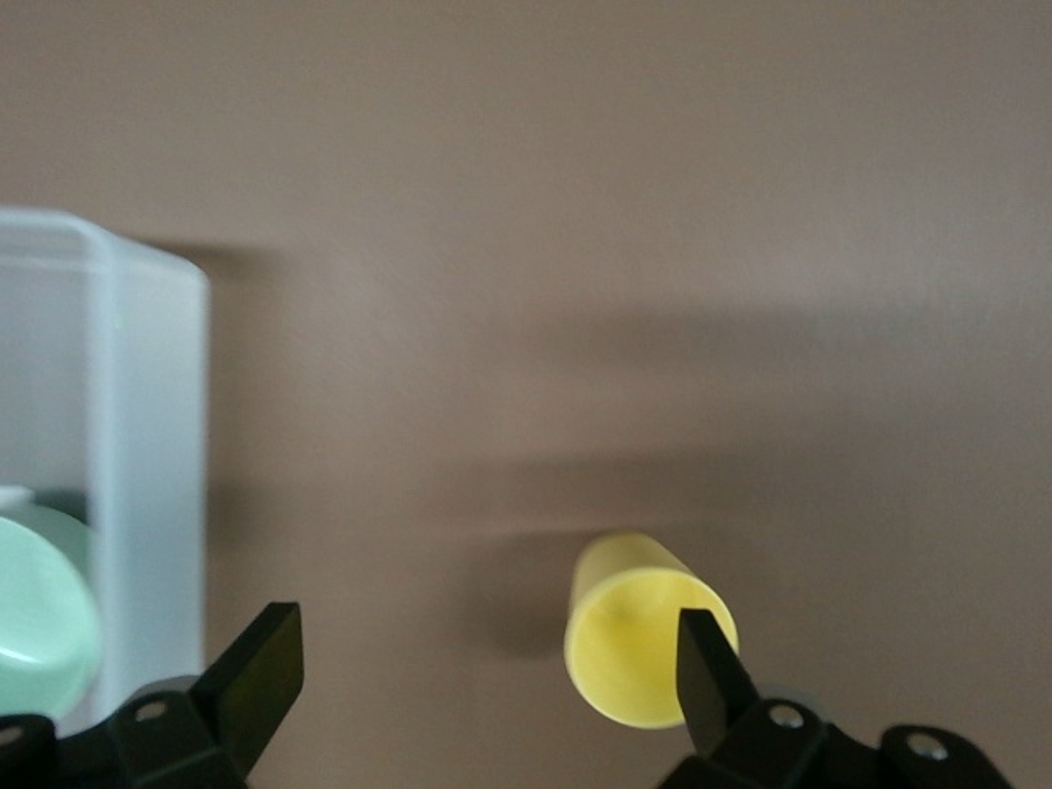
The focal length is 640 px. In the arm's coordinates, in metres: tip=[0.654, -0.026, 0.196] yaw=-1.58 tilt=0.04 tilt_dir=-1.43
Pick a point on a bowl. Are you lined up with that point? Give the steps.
Bowl: pixel (32, 617)
Spot straight below the gripper: (498, 484)
Gap right in the picture: about -0.263 m
Gap up in the picture: about -0.068 m
Picture right, in the arm's axes = (cos(yaw), sin(yaw)) = (cos(-1.58), sin(-1.58)) = (-0.009, -1.000)
Picture up, in the arm's axes = (-sin(yaw), cos(yaw)) = (1.000, -0.009)
Move = gap right * picture right + gap up * picture up = -0.263 * (-0.009, -1.000) + (-0.068) * (1.000, -0.009) = (-0.066, 0.264) m
New position = tip + move = (0.654, -0.026) + (-0.066, 0.264) = (0.588, 0.238) m
Length of the move = sqrt((-0.066)^2 + 0.264^2) = 0.272 m
Lined up (within 0.02 m)? 0.272 >= 0.02, so no
